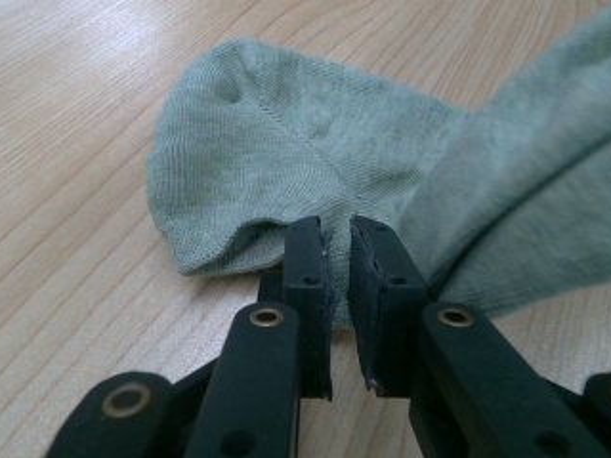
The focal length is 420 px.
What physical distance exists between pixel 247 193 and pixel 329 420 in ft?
0.203

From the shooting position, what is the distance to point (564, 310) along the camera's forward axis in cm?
12.3

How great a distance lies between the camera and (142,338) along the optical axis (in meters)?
0.111

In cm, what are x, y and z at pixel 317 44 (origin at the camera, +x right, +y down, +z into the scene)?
(0.5, -7.6, 17.0)

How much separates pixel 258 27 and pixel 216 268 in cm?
11.7

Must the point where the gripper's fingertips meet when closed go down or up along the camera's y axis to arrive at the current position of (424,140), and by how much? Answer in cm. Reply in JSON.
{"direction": "up", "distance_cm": 3.5}

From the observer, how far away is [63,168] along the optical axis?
13.5cm

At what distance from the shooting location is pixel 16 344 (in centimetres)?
10.8

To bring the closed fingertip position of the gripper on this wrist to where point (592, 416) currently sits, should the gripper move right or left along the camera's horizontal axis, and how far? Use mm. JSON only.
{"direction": "right", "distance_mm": 30}

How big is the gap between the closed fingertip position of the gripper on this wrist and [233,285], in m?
0.028

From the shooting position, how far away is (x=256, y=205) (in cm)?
10.9

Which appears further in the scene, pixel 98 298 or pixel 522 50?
pixel 522 50

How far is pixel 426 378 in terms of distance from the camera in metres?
0.066

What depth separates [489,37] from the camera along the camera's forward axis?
17.9cm

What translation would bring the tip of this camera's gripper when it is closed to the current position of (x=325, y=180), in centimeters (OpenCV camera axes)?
(0.0, -2.1, 0.3)

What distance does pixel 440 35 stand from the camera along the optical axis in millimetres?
178

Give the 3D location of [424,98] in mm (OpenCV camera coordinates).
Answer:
(40, -44, 142)

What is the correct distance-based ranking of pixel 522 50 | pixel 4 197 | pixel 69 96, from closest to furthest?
pixel 4 197, pixel 69 96, pixel 522 50

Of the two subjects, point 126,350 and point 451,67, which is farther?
point 451,67

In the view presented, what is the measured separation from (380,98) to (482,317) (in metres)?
0.094

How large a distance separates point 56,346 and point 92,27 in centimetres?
13.1

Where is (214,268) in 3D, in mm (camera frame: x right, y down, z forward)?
(-23, 10, 104)

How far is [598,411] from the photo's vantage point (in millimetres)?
51

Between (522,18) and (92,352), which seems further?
(522,18)

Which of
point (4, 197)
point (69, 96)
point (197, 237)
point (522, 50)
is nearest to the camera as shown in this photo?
point (197, 237)

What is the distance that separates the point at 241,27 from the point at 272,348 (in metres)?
0.156

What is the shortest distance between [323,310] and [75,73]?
0.478 feet
